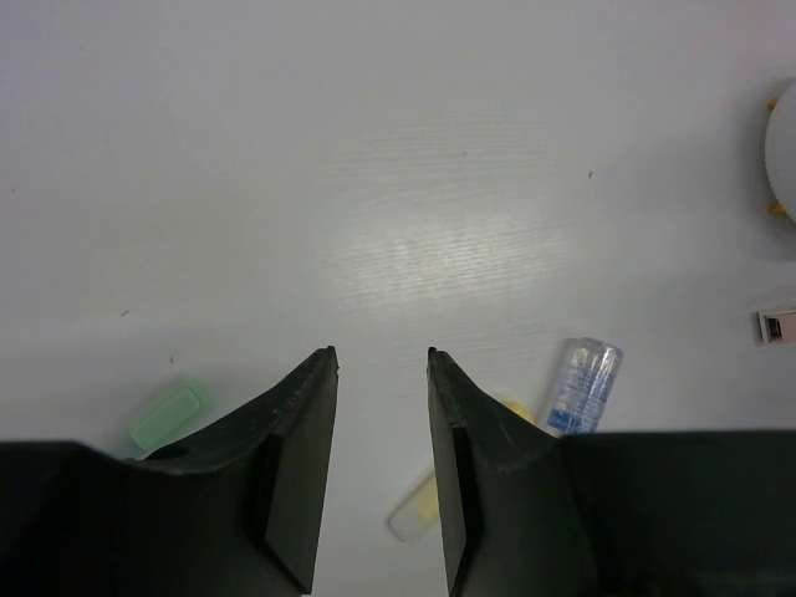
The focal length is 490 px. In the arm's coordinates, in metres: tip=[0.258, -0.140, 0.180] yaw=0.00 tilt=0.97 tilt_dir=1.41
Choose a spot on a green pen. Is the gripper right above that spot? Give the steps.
Green pen: pixel (171, 414)
Going straight down, the gripper lands at: (329, 349)
Offset right in the image ≈ -0.094 m
Offset up in the image ≈ -0.038 m
Image right, in the arm's axes = (cos(yaw), sin(yaw)) = (cos(0.00), sin(0.00)) = (1.000, 0.000)
Image up, in the arm's axes = (-sin(yaw), cos(yaw)) = (0.000, 1.000)
Move = offset right * image right + offset up * image up = -0.094 * (1.000, 0.000) + (-0.038) * (0.000, 1.000) = (-0.094, -0.038) m
Goal = tip + move = (0.258, -0.140) + (-0.094, -0.038) = (0.164, -0.178) m
Distance to move = sqrt((-0.094)^2 + (-0.038)^2) = 0.101 m
Lined up (within 0.02 m)? 0.101 >= 0.02, so no
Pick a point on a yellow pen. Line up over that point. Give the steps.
Yellow pen: pixel (417, 510)
Going straight down, the gripper lands at: (329, 349)
Offset right in the image ≈ 0.060 m
Offset up in the image ≈ -0.109 m
Image right, in the arm's axes = (cos(yaw), sin(yaw)) = (cos(0.00), sin(0.00)) = (1.000, 0.000)
Image up, in the arm's axes = (-sin(yaw), cos(yaw)) = (0.000, 1.000)
Move = offset right * image right + offset up * image up = 0.060 * (1.000, 0.000) + (-0.109) * (0.000, 1.000) = (0.060, -0.109) m
Goal = tip + move = (0.258, -0.140) + (0.060, -0.109) = (0.318, -0.249) m
Distance to move = sqrt(0.060^2 + (-0.109)^2) = 0.124 m
Lined up before moving (within 0.02 m)? 0.124 >= 0.02, so no
